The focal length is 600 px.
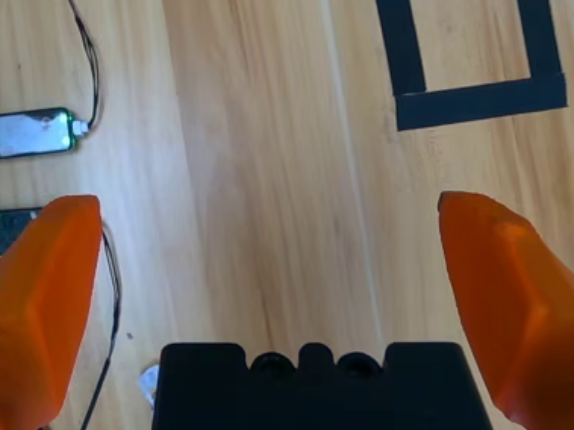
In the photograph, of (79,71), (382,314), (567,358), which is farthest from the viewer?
(382,314)

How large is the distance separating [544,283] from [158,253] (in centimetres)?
24.1

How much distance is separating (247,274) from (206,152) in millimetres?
71

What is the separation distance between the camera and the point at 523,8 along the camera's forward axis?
0.34 metres

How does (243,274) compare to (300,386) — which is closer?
(300,386)

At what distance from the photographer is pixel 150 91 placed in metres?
0.32

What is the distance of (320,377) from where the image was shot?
80 mm

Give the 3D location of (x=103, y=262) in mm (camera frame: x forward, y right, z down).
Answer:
(318, -99, 26)

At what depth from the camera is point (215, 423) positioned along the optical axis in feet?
0.24

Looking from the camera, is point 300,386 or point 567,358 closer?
point 300,386

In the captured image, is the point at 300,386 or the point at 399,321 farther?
the point at 399,321

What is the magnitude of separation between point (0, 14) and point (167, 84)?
0.10 meters

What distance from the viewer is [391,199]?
0.34 m

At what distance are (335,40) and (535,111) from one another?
0.12 metres

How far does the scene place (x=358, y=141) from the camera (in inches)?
13.16

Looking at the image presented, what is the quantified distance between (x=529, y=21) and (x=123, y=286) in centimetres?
27.5

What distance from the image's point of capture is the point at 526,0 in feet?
1.13

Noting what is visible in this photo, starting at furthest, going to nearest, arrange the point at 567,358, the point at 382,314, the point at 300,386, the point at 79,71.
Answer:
the point at 382,314 → the point at 79,71 → the point at 567,358 → the point at 300,386

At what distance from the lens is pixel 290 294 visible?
0.33 metres

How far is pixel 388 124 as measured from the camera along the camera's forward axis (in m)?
0.34

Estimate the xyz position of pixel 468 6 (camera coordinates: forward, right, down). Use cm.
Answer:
(34.0, 10.4, -11.9)

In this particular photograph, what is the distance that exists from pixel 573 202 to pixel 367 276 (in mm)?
128

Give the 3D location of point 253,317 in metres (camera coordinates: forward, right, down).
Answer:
(0.330, -0.019, 0.056)
